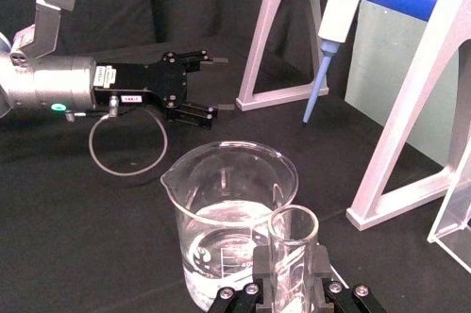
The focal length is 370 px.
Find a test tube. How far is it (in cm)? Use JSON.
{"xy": [291, 256], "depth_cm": 13.8}
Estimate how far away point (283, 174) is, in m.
0.286
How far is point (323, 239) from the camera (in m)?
0.379
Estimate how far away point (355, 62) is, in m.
0.977
